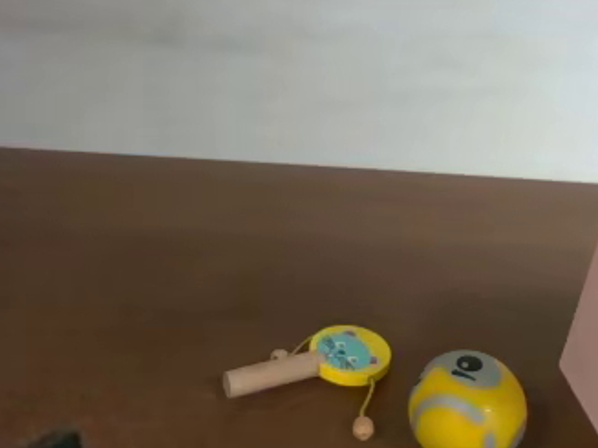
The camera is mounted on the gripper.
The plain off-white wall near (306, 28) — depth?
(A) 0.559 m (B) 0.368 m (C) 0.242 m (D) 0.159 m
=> (A) 0.559 m
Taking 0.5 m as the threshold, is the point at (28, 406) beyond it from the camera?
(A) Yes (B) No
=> (B) No
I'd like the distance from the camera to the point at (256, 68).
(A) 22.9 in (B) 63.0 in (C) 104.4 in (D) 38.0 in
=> (A) 22.9 in
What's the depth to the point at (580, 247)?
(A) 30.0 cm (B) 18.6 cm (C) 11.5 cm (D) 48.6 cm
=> (D) 48.6 cm
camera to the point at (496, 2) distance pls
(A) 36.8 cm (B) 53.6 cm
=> (B) 53.6 cm
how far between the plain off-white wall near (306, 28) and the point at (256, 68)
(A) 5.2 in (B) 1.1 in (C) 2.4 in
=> (C) 2.4 in
